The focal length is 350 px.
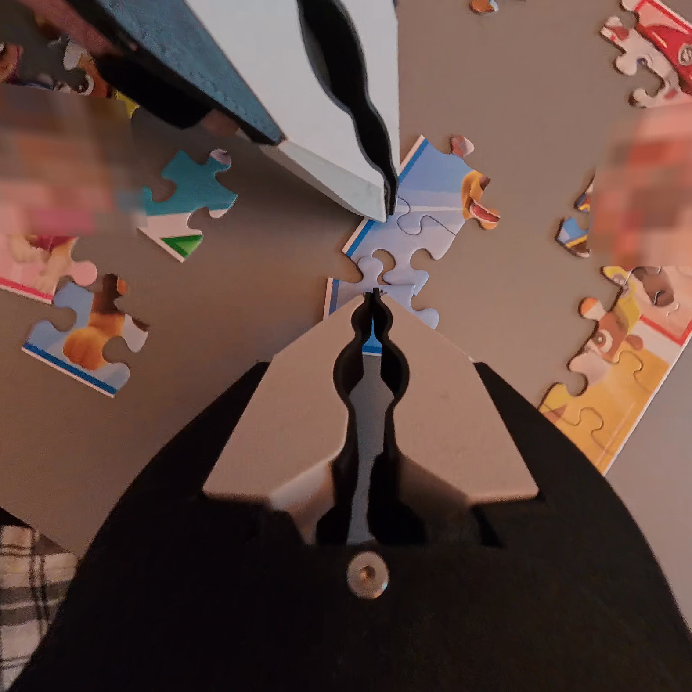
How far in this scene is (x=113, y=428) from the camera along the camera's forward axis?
156 mm

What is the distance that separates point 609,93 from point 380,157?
5.09 inches

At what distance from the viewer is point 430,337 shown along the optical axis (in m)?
0.103

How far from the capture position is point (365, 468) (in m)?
0.154

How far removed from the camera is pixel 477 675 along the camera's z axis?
4.2 cm

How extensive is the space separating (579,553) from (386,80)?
5.30 inches

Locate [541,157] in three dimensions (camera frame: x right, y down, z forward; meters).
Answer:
(0.093, -0.089, 0.156)

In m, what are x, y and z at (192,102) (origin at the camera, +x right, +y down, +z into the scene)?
(-0.043, -0.069, 0.101)

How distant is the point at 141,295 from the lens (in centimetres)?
15.8

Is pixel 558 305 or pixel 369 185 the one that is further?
pixel 558 305

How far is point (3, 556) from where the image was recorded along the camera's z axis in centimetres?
26.3

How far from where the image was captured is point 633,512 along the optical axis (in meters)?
0.150

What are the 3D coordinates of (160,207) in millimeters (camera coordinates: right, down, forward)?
(-80, -61, 158)

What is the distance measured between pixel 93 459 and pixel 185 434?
108 mm

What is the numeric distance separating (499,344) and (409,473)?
105 mm

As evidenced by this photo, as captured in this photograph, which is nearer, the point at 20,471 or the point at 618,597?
the point at 618,597

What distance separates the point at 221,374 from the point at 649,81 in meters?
0.245

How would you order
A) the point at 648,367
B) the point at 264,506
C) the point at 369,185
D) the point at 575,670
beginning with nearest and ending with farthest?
the point at 575,670 → the point at 264,506 → the point at 369,185 → the point at 648,367

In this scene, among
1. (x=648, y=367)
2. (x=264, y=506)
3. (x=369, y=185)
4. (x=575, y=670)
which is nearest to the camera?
(x=575, y=670)

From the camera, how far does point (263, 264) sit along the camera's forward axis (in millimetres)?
157

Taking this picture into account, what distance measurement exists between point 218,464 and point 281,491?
0.047 feet

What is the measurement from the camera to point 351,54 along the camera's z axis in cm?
10.3

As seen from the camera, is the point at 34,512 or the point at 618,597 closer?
the point at 618,597
